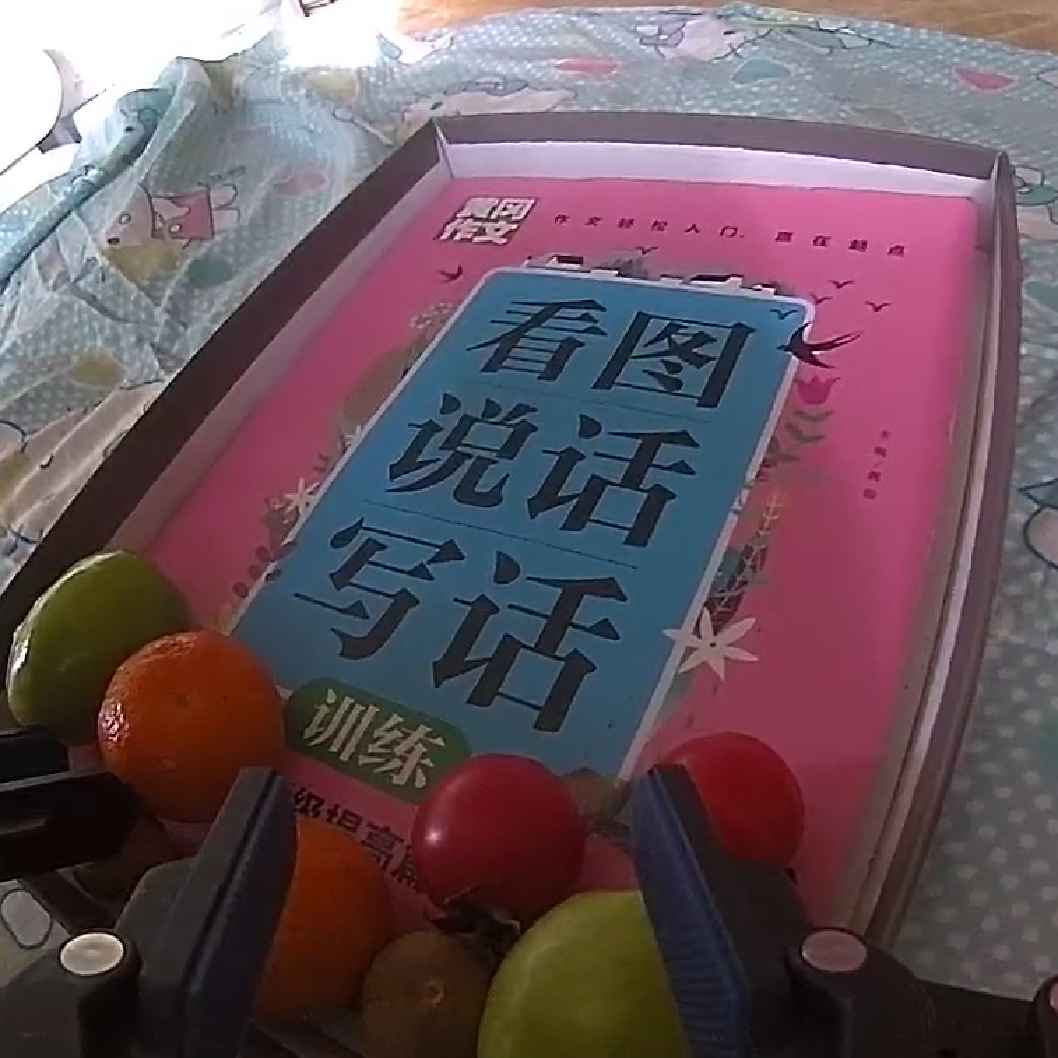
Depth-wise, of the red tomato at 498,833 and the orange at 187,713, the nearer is the red tomato.
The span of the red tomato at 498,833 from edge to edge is 3 centimetres.
